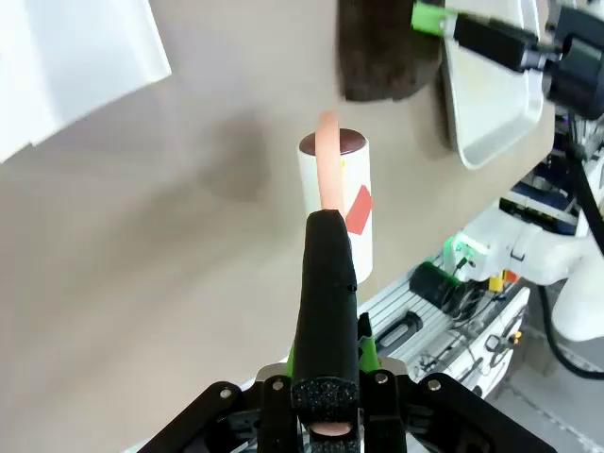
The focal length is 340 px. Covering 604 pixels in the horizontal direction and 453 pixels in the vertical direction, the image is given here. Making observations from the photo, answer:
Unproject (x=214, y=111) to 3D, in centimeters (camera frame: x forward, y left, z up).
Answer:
(25.8, 7.1, 9.6)

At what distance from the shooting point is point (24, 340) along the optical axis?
22.7cm

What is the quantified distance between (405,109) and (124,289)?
1.128 feet

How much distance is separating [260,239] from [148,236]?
0.11m

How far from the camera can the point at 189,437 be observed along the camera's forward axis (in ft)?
0.27

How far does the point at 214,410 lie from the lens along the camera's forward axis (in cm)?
9.4

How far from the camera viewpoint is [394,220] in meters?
0.41

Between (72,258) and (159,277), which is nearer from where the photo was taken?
(72,258)

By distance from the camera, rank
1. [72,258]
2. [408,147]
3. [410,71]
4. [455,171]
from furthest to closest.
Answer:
[455,171]
[408,147]
[410,71]
[72,258]

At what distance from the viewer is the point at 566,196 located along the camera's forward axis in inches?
65.84

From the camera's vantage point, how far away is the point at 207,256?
30.1 centimetres

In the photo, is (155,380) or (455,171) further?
(455,171)

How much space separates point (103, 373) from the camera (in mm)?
282

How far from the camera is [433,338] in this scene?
35.70 inches

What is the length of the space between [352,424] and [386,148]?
32.0 centimetres

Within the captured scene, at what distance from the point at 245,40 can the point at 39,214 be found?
216mm

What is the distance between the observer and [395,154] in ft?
1.23

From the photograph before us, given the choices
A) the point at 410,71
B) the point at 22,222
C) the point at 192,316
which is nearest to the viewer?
the point at 22,222

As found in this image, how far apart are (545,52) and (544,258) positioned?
558 millimetres

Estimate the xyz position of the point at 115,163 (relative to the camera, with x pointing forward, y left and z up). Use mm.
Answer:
(231, 143, 52)

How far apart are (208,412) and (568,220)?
7.082 feet

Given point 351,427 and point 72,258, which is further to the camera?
point 72,258

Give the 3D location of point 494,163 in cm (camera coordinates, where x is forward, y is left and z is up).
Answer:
(50.0, -32.0, 11.3)
